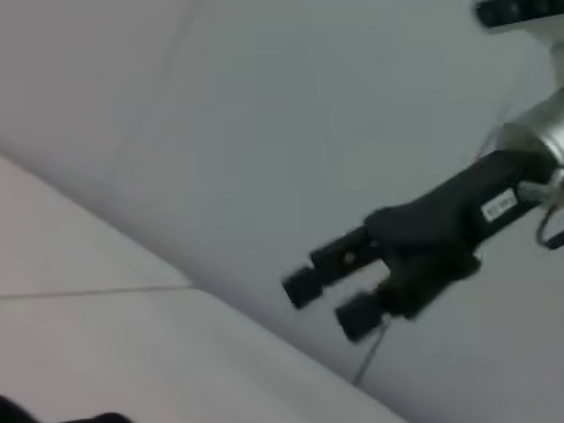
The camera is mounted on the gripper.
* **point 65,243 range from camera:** 852 millimetres
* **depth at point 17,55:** 1074 millimetres
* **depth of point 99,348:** 652 millimetres
